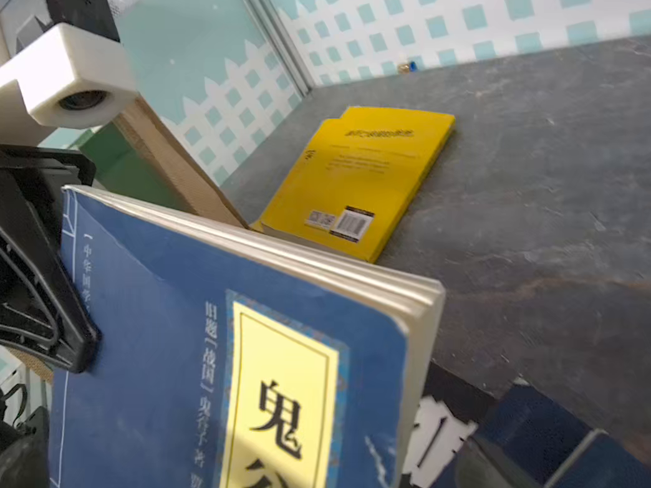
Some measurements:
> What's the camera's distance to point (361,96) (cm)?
Around 71.7 centimetres
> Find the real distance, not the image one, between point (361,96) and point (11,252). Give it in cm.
Around 64.4 centimetres
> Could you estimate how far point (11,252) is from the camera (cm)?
Around 14.4 centimetres
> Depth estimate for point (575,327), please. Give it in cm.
Around 30.1 centimetres
